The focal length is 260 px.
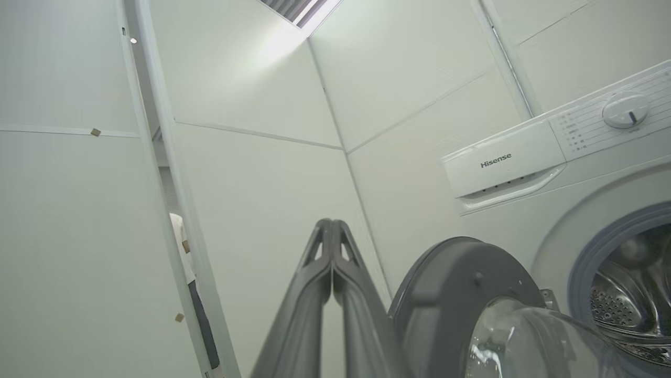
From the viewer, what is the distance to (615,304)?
0.412 meters

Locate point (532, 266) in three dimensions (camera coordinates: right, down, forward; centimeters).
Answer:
(36.2, 11.6, 46.1)

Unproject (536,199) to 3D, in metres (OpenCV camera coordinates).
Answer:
(0.356, -0.009, 0.444)

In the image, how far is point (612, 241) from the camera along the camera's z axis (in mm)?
398

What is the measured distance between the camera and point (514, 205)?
1.530 ft

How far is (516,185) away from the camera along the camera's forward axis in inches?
18.20

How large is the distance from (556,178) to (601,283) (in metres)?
0.195

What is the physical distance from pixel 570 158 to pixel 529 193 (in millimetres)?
81

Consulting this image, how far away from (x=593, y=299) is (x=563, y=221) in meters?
0.143

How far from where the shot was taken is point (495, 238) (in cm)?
49.1

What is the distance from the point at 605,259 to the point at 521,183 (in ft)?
0.592

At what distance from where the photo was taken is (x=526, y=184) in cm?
45.2

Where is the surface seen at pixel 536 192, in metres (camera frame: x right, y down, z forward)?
(0.355, -0.021, 0.444)

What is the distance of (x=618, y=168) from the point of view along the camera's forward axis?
0.371 meters

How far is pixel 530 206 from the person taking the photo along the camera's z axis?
451mm

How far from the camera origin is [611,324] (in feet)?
1.347
